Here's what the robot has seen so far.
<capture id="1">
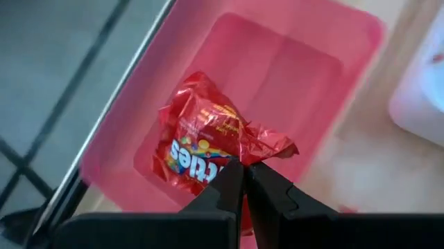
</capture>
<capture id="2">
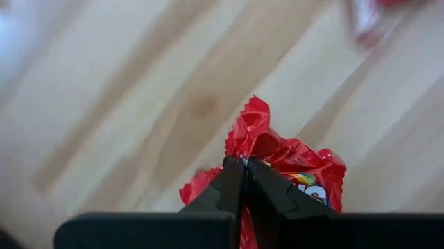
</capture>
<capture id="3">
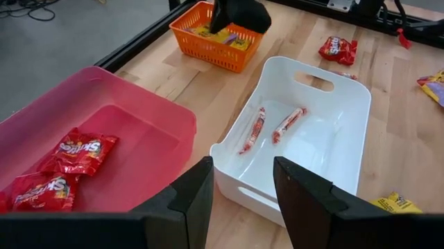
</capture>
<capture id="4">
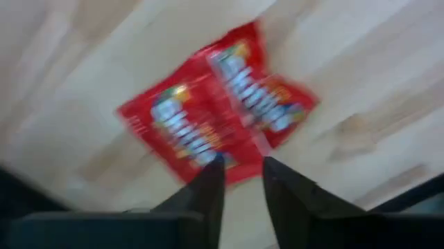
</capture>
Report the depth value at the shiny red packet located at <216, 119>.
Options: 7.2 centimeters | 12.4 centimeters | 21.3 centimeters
12.4 centimeters

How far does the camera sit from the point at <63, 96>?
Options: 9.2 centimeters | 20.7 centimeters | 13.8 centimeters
13.8 centimeters

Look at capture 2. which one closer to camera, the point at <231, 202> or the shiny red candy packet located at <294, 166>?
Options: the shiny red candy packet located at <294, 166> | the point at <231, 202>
the point at <231, 202>

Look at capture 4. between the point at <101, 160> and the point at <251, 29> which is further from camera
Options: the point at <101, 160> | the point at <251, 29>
the point at <101, 160>

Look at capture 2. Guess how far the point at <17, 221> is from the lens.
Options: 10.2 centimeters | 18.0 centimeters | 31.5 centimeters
18.0 centimeters

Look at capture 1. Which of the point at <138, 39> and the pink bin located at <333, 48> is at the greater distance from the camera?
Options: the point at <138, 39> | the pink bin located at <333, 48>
the point at <138, 39>

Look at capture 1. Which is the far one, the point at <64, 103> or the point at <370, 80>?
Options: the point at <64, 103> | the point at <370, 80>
the point at <64, 103>

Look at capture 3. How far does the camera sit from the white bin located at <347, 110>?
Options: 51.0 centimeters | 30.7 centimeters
30.7 centimeters

